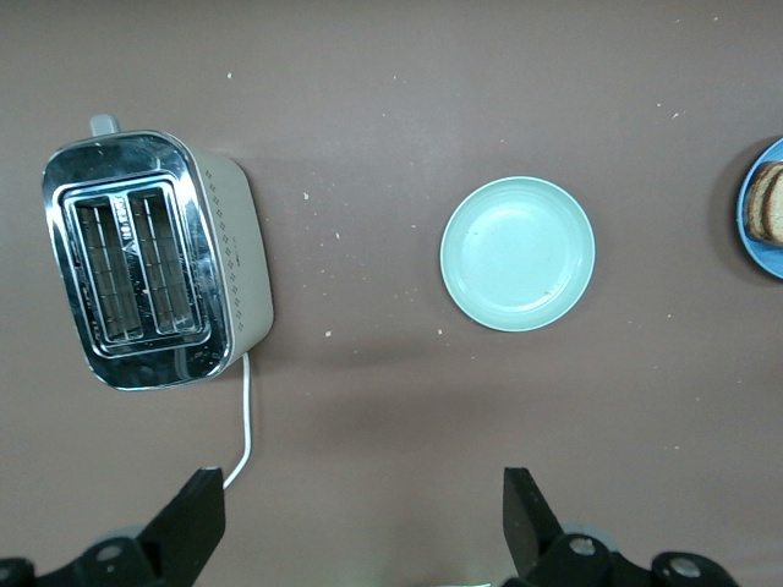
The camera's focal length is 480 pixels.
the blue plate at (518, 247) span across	19.7 centimetres.
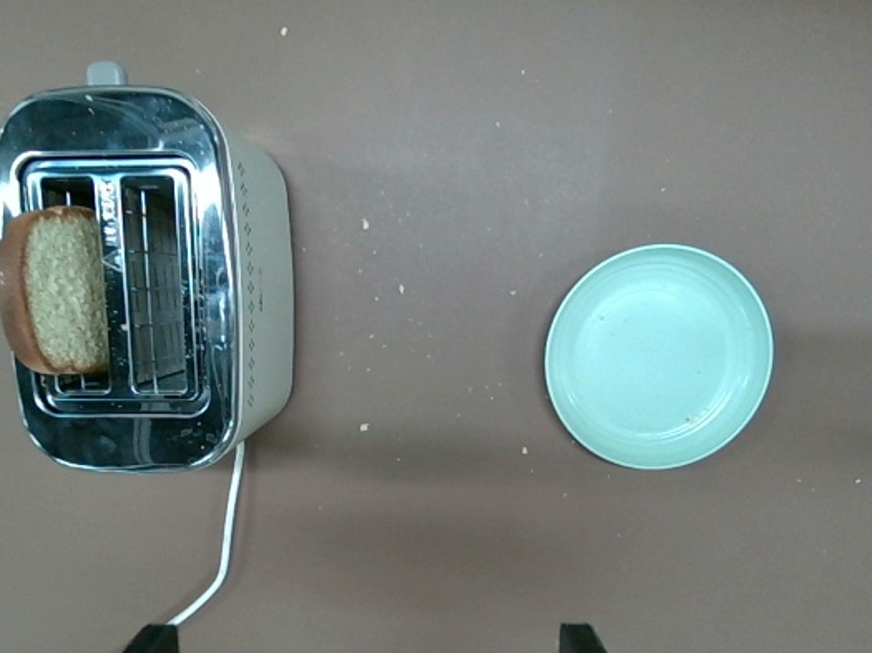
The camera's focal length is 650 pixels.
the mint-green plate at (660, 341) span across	19.7 centimetres.
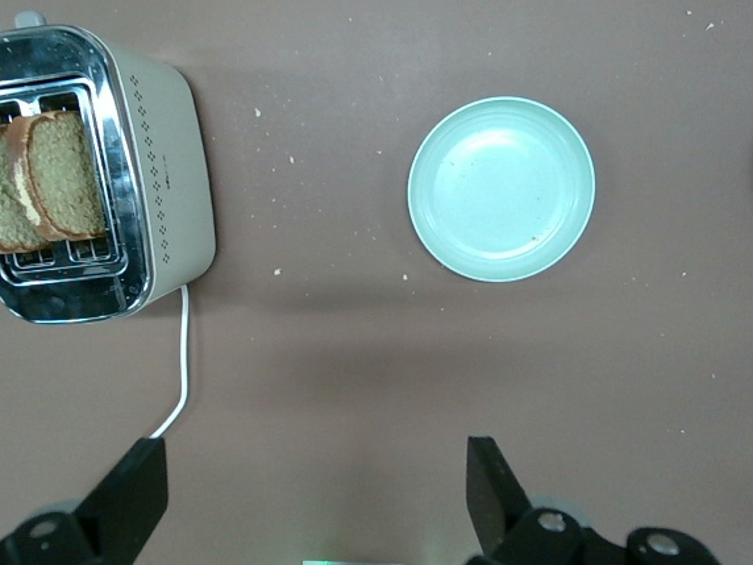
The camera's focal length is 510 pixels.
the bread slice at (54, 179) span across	6.1 centimetres.
